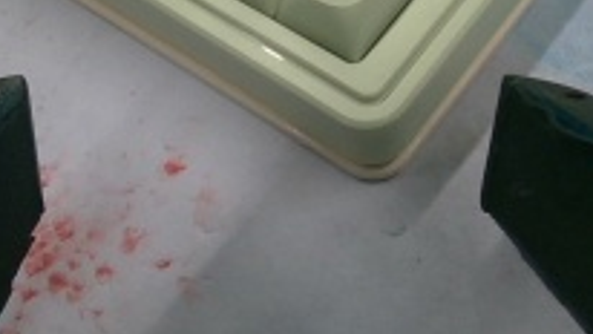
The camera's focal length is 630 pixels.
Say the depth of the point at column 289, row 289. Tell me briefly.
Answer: 11.7 cm from the camera.
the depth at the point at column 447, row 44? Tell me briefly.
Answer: It's about 10.9 cm away.
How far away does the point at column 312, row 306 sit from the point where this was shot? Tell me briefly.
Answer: It's 11.5 cm away.
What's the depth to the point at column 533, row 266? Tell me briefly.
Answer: Looks like 10.4 cm.
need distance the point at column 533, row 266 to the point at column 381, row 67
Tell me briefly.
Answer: approx 4.0 cm
